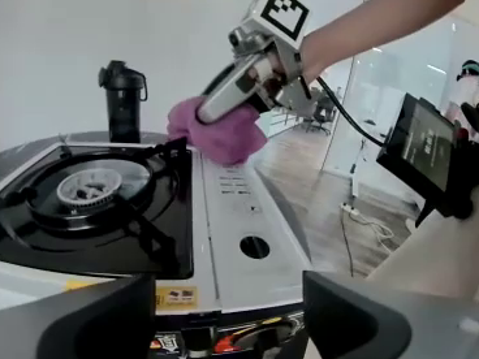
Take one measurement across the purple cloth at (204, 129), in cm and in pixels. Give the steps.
Actual span ≈ 13.1 cm
Edge pixels: (169, 123), (266, 140)
Span in pixels = √((266 − 169)² + (140 − 123)²) = 98 px
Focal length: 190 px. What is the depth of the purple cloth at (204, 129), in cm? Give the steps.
Distance = focal length × actual span / span in pixels = 190 × 13.1 / 98 = 25.4 cm
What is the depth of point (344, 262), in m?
1.275
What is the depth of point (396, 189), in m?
2.155
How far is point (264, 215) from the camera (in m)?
0.175
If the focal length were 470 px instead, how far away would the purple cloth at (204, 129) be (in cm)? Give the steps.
Distance = focal length × actual span / span in pixels = 470 × 13.1 / 98 = 62.8 cm
